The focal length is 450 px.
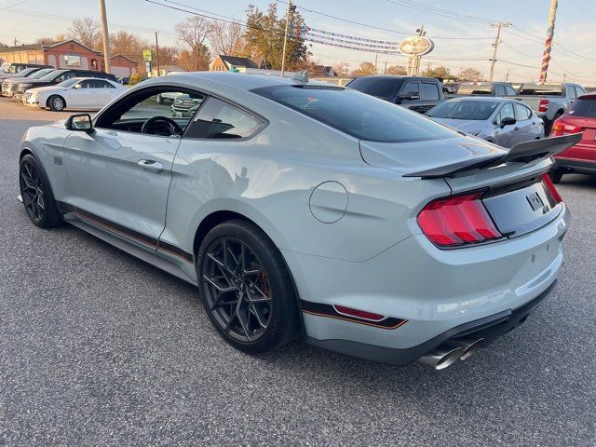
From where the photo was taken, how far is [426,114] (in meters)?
9.94

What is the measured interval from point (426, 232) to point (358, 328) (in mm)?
543

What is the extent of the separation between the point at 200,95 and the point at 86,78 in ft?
63.9

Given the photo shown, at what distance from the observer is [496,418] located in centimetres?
215

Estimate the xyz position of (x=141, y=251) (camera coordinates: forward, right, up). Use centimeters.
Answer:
(328, -113, -21)

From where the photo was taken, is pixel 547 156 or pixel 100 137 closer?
pixel 547 156

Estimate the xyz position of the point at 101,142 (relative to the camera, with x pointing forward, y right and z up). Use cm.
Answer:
(343, -148, 61)

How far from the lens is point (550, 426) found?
211 centimetres

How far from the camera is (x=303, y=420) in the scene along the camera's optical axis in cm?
210

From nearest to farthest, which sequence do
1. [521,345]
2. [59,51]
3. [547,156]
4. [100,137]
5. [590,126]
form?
[547,156] → [521,345] → [100,137] → [590,126] → [59,51]

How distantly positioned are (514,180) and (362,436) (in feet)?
4.52

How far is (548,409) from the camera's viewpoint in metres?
2.22

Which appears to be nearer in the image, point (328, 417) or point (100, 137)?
point (328, 417)

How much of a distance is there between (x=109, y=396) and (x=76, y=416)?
17 cm

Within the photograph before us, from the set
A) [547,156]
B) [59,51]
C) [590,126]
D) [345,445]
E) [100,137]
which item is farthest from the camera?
[59,51]

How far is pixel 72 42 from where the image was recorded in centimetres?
7319

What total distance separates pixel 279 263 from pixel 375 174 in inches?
25.5

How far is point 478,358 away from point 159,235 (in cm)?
211

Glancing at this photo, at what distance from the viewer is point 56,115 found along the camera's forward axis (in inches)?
700

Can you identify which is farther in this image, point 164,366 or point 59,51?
point 59,51

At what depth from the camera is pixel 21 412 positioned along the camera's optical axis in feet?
6.73

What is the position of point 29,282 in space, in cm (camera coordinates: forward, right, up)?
(334, -198, -44)

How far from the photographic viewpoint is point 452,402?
2.26 metres
